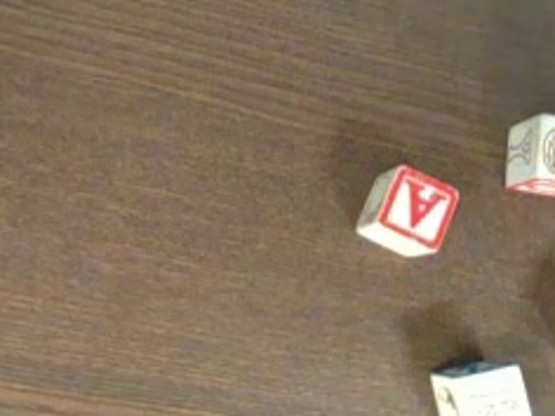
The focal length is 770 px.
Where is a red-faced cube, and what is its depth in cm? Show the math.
Pixel: (412, 203)
Edges: (369, 195), (446, 229)
Apparent span = √((446 − 369)² + (229 − 195)²) = 84 px
Physical span ≈ 3.7 cm
Depth = focal length × physical span ÷ apparent span = 770 × 3.7 ÷ 84 = 33.9 cm
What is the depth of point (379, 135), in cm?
37.2
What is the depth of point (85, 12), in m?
0.369
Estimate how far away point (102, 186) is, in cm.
35.5
